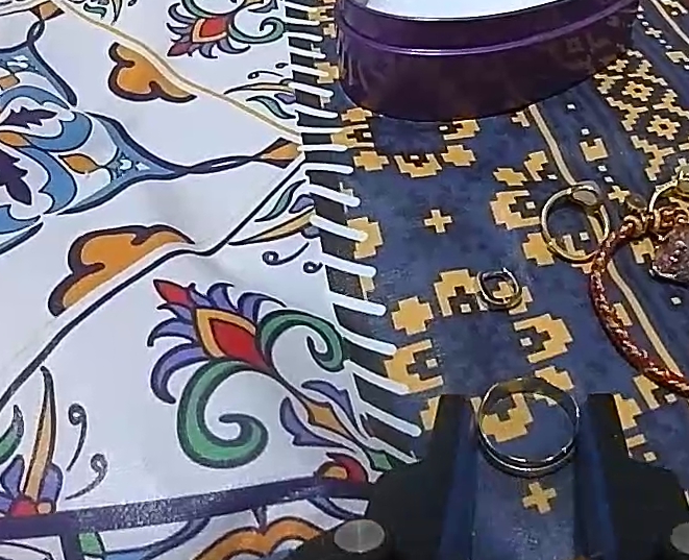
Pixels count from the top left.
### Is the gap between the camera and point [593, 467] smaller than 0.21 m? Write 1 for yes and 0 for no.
1

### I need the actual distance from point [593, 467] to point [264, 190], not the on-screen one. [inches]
4.3 in.

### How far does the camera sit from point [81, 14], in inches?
8.5 in.

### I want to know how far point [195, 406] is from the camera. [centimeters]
11.1 cm.

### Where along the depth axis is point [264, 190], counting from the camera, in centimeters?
16.7 cm.

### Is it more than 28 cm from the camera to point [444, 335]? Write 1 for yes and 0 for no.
0

